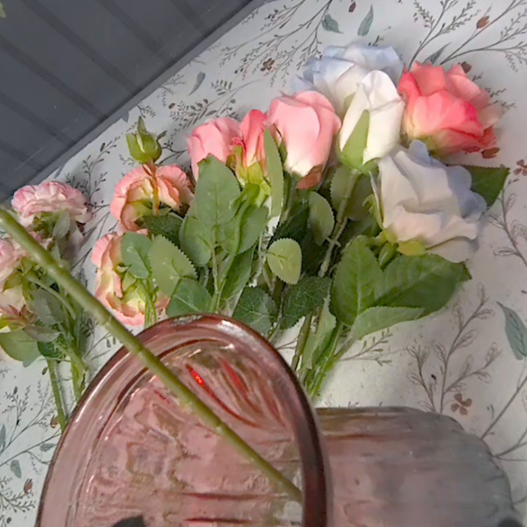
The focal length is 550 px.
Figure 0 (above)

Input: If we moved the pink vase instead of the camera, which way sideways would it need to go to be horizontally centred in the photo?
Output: left
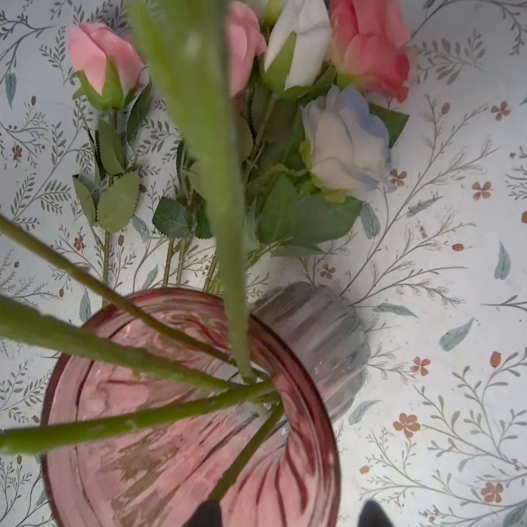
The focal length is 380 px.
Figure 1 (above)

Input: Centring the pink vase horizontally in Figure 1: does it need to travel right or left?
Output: right
